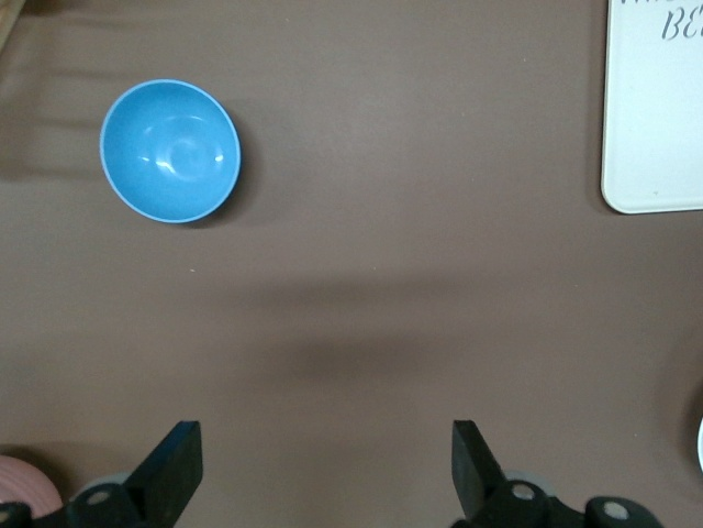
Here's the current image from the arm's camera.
Relative to the camera, point (627, 130) sits at a depth of 460 mm.
Relative to the camera, point (685, 62) sits at a depth of 449 mm.
The image puts point (544, 77) at a depth of 451 mm.
Point (494, 475) sits 114 mm from the camera.
